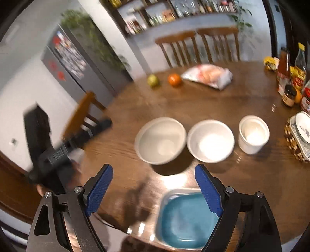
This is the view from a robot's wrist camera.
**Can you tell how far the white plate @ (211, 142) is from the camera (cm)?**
30.3 cm

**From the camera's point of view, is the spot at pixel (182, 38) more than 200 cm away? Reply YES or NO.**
NO

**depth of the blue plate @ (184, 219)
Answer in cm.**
21.5 cm

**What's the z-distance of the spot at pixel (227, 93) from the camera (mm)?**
378 mm

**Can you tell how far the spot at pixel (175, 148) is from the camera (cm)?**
32.8 cm

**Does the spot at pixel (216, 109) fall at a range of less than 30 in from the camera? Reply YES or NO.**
YES

